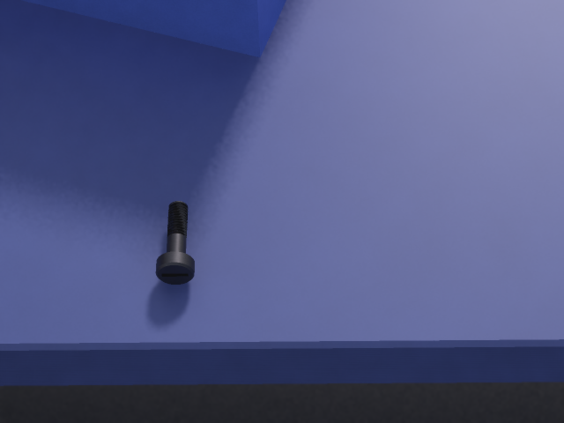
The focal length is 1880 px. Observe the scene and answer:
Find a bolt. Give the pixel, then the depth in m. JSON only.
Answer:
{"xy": [175, 255], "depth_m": 0.731}

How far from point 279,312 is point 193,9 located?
14.7cm

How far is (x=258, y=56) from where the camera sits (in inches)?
31.92

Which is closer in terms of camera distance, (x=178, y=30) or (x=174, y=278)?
(x=174, y=278)

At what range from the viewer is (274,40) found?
0.816 metres

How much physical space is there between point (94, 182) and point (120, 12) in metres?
0.088

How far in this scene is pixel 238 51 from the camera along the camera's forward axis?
81.2 centimetres

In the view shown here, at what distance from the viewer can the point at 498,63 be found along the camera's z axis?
0.806m

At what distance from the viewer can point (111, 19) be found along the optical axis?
2.704 ft

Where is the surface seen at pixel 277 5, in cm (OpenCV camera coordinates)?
(-0.2, -8.9, 81.7)

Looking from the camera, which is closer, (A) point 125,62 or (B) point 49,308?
(B) point 49,308

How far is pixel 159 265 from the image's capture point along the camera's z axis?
73.1 centimetres

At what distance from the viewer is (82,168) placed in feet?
2.549

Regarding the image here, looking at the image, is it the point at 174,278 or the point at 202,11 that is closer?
the point at 174,278

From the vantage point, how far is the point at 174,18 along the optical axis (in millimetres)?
809

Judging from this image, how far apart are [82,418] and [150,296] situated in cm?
94.4

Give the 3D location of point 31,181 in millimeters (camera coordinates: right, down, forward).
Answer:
(-103, -13, 774)

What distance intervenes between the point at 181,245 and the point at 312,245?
5.3 centimetres
